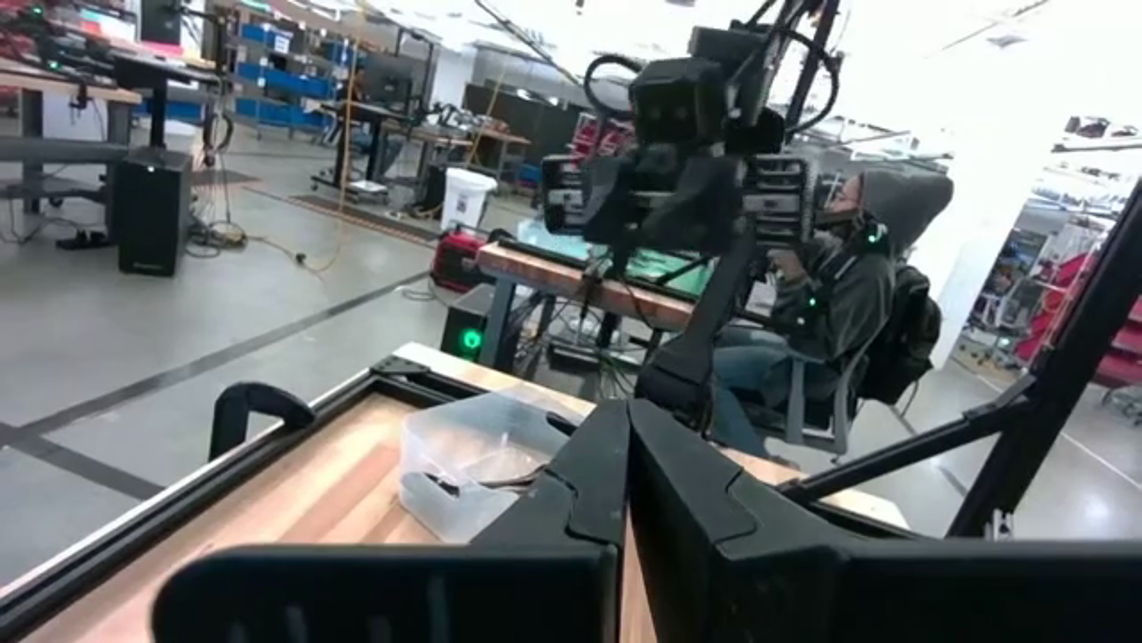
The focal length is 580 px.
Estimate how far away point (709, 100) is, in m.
0.367
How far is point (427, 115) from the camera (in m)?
5.360
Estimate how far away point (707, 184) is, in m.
0.350
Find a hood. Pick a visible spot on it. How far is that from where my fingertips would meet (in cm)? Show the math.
Where the fingertips would meet: at (628, 427), depth: about 11.0 cm
Hood: at (905, 199), depth: about 168.8 cm
Forward = object depth - fingertip depth = 168.8 - 11.0 = 157.8 cm
Right of the fingertips: about 96.4 cm
Down from the fingertips: about -39.3 cm
Straight-line distance = sqrt(forward^2 + right^2 + down^2) = sqrt(157.8^2 + 96.4^2 + (-39.3)^2) = 189.0 cm
